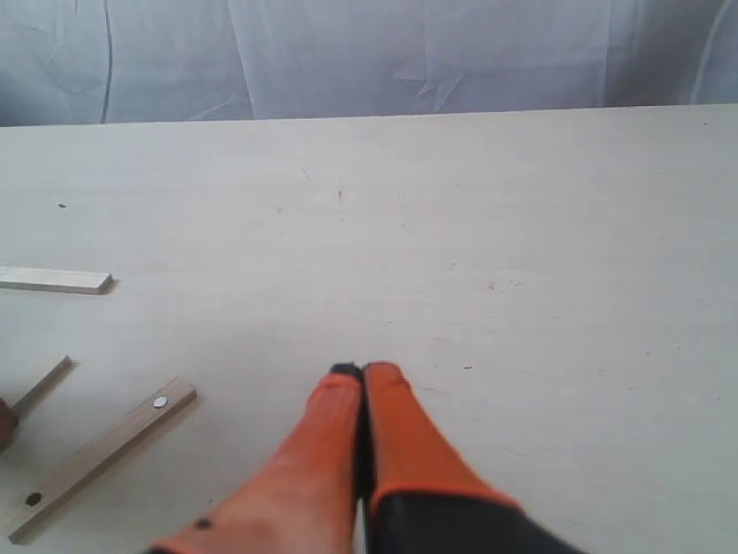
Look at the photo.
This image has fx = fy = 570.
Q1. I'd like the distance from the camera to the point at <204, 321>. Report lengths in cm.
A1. 40.0

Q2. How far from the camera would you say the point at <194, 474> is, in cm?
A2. 30.2

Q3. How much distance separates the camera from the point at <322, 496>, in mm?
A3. 70

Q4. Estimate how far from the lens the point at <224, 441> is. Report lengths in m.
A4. 0.317

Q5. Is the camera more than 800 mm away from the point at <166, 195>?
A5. no

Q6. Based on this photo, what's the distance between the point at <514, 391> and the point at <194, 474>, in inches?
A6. 7.2

